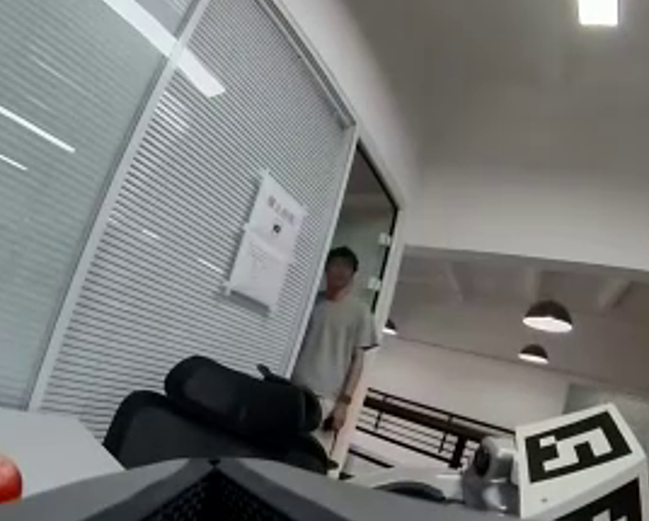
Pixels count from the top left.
| the surface at <78, 352> distance to camera | 792 millimetres |
| the surface at <422, 321>/the surface at <495, 459> closer to camera | The surface at <495, 459> |
| measured depth of the surface at <173, 42> | 975 millimetres |
| the surface at <187, 321> camera distance | 1133 millimetres |
